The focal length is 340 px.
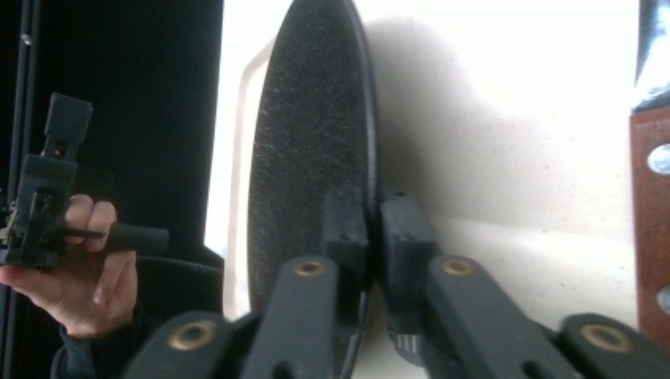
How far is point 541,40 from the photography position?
0.328ft

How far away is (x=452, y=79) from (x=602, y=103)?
0.052m

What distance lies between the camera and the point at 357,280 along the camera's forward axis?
0.079 metres

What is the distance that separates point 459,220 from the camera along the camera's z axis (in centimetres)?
12.5

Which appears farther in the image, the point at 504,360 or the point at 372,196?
the point at 372,196

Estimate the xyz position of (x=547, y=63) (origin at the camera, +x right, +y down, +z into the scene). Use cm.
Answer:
(6.1, -3.6, 9.8)

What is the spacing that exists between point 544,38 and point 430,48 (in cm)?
4.7

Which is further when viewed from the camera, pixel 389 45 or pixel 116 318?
pixel 116 318

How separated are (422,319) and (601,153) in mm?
62

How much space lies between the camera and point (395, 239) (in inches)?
2.96

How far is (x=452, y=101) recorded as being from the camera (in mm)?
129

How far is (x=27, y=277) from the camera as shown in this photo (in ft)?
0.881

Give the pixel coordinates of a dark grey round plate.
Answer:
(308,158)

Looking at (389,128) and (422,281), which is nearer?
(422,281)

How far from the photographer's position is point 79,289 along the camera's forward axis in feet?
1.072

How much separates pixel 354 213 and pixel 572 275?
6.1 cm

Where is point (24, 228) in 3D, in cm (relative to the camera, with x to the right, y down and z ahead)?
(-21.5, 2.7, 23.7)

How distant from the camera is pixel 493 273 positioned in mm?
112

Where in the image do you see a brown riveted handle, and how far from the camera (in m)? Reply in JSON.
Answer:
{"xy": [650, 237], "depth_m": 0.078}
